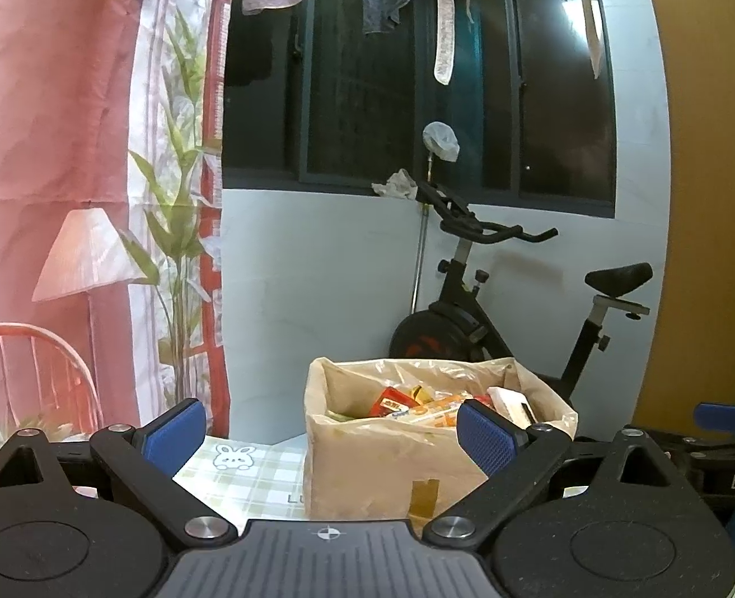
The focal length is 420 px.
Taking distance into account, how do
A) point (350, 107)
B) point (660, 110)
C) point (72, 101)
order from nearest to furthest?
point (72, 101) → point (660, 110) → point (350, 107)

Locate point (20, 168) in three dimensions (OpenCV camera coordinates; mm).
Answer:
(-398, -156, 344)

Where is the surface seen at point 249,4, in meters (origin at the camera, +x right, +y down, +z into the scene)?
(-0.310, -0.833, 0.933)

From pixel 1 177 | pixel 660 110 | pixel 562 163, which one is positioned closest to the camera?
pixel 1 177

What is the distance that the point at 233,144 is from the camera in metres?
1.41

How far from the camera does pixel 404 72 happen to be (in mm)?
1922

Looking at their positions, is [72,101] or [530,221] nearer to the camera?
[72,101]

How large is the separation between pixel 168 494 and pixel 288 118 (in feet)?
5.55

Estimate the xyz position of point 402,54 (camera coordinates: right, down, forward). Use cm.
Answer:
(20.6, -126.1, 189.9)

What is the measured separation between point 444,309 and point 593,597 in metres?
1.59

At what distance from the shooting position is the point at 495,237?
1.24 metres

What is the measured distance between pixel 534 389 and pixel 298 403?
3.996 feet

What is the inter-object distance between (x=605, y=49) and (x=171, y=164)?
163.9 cm

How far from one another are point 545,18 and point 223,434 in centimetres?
208.8

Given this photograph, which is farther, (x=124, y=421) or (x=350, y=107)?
(x=350, y=107)

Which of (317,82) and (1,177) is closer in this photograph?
(1,177)

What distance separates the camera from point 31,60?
315 mm

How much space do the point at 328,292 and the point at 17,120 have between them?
4.360 feet

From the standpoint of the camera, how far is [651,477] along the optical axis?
0.233ft

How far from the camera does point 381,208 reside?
1766mm

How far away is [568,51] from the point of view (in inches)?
56.74

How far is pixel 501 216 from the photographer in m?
1.69

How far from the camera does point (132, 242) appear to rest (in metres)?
0.61
